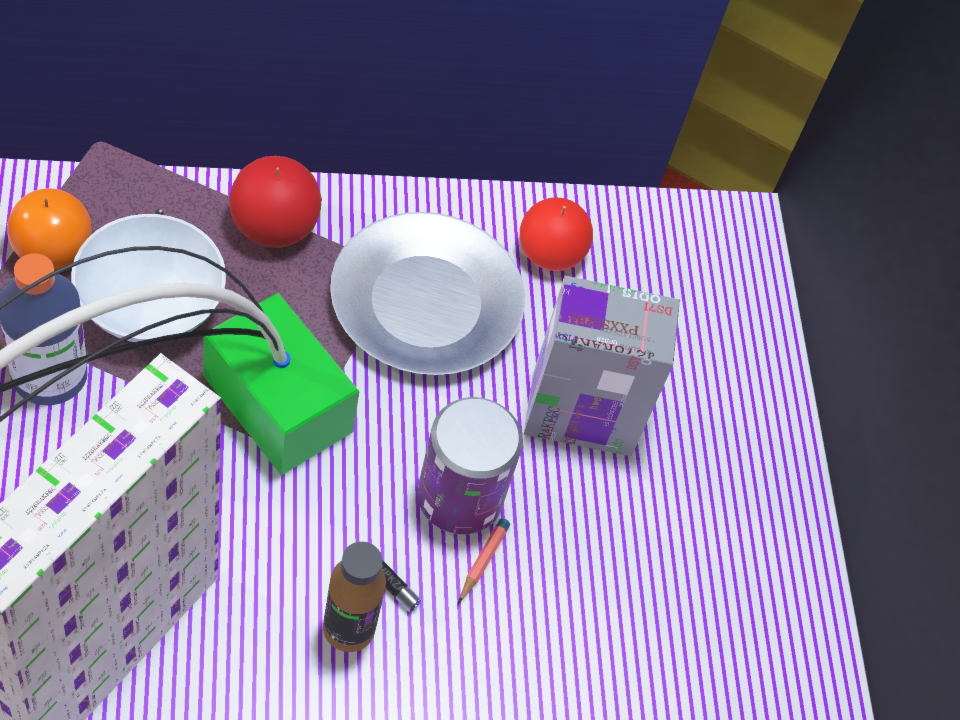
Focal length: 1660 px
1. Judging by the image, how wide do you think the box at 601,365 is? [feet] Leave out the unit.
0.4
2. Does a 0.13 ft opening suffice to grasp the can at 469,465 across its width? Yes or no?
no
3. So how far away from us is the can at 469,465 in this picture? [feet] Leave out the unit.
4.3
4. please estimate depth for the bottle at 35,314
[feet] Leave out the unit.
4.3
